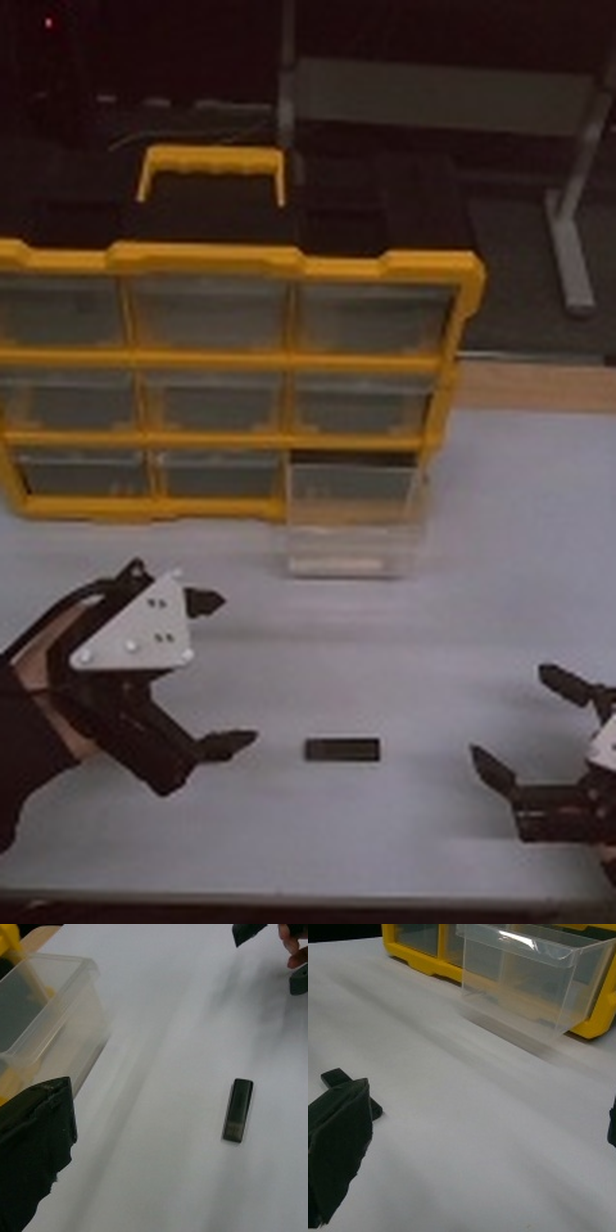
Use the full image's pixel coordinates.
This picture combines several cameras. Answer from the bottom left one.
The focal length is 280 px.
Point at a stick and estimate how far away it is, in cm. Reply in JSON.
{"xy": [238, 1110], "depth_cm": 25.1}
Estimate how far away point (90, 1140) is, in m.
0.256
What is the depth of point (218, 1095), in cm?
27.0
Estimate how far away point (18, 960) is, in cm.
26.7
